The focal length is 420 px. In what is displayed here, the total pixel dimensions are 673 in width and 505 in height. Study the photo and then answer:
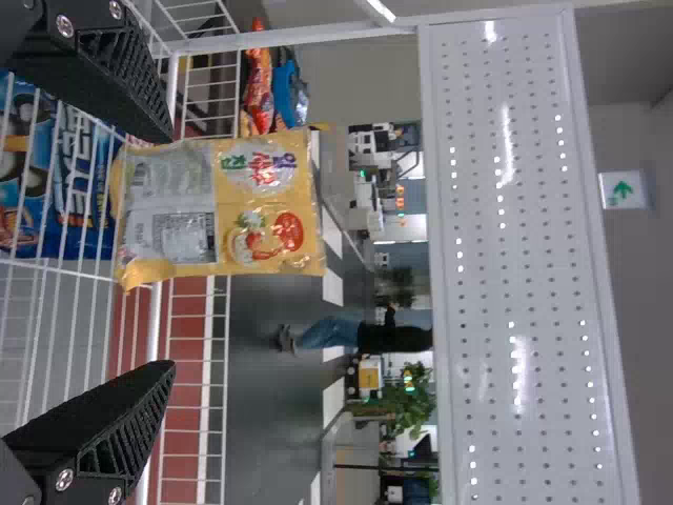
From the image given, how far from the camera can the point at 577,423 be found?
426 mm

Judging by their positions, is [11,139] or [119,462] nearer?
[119,462]

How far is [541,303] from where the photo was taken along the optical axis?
1.488 ft

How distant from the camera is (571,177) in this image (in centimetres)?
47.5

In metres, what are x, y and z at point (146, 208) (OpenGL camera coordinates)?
(-0.212, 0.045, -0.450)

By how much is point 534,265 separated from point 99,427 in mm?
451

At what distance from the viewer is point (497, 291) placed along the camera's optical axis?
46.2 centimetres

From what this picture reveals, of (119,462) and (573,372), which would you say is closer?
(119,462)

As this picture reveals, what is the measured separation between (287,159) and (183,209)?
0.440ft

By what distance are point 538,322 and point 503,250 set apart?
0.087m

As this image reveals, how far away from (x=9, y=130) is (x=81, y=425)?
47.5 centimetres

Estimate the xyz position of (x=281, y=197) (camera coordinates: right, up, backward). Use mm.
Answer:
(-69, 61, -481)

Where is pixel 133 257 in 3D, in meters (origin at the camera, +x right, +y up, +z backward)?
(-0.228, -0.008, -0.452)

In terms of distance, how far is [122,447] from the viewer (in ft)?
0.386

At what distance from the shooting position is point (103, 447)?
11.1cm

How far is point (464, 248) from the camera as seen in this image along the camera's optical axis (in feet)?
1.557

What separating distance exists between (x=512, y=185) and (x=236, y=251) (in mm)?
327

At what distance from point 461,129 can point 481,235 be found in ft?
0.432

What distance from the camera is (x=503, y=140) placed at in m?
0.492

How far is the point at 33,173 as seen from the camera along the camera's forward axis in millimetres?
446
